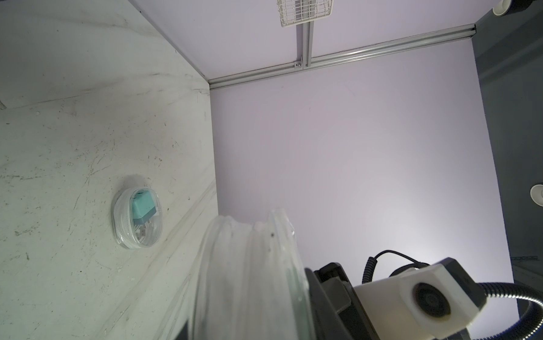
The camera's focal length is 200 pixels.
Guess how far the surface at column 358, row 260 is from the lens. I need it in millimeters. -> 757
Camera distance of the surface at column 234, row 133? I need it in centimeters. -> 83.9
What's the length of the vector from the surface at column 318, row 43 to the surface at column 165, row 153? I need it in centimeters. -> 58.9
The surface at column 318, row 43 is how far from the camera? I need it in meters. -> 0.691
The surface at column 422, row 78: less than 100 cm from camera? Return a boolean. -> true
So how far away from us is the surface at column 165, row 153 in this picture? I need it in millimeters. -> 494
